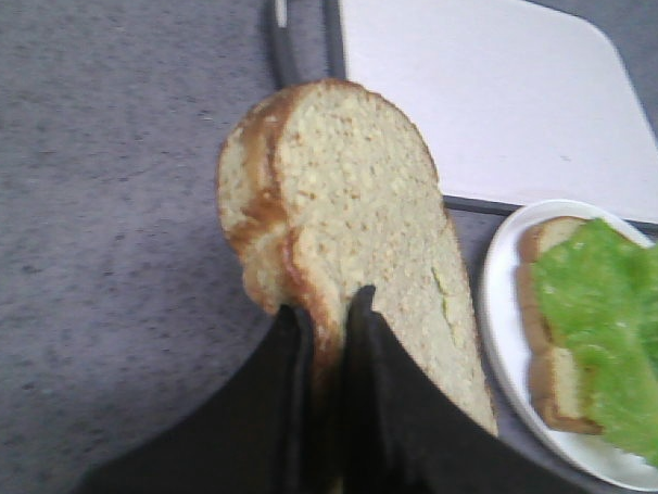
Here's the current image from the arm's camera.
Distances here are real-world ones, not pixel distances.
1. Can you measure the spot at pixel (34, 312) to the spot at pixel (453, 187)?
25.4 cm
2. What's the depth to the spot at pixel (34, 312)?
23.5 cm
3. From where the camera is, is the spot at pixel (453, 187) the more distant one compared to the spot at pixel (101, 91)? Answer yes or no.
yes
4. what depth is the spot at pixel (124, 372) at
23.7 cm
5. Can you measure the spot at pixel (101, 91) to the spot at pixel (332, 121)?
20.8 cm
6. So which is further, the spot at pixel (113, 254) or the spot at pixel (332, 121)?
the spot at pixel (113, 254)
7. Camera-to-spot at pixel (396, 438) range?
7.1 cm
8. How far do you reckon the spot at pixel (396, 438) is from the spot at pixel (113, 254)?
22.0 cm
